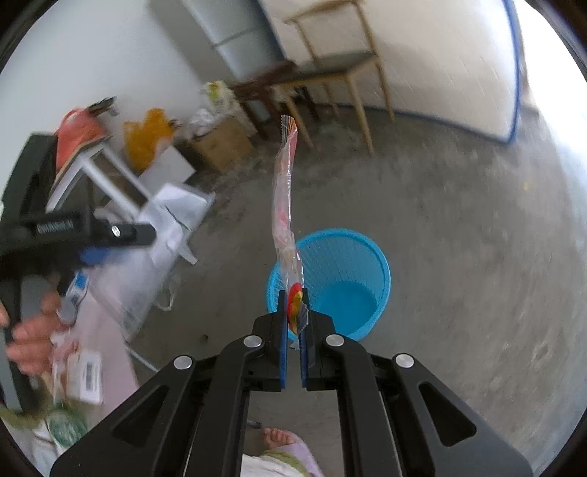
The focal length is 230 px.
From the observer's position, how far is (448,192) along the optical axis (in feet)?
2.11

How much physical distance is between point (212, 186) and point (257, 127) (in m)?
0.48

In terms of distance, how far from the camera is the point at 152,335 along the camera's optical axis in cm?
84.4

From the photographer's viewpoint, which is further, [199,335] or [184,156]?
[184,156]

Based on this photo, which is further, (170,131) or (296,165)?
(170,131)

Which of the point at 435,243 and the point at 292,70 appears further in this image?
the point at 292,70

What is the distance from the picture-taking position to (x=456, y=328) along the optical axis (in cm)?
42.5

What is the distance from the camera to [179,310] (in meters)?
0.86

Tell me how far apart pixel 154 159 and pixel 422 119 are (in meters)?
1.68

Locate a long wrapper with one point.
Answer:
[284,206]

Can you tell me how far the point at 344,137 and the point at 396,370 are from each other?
118.2 cm

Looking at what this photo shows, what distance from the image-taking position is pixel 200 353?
2.287 ft

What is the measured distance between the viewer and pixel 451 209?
23.88 inches

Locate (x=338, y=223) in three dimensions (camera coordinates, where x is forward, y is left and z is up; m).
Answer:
(0.773, -0.164, 0.066)

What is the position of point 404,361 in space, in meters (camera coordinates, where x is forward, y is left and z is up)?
(0.064, -0.040, -0.042)

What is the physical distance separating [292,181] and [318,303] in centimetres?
60.1

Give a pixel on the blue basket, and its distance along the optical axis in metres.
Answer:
(345, 286), 0.609 metres

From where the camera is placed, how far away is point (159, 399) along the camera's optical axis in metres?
0.05

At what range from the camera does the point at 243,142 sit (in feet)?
4.34
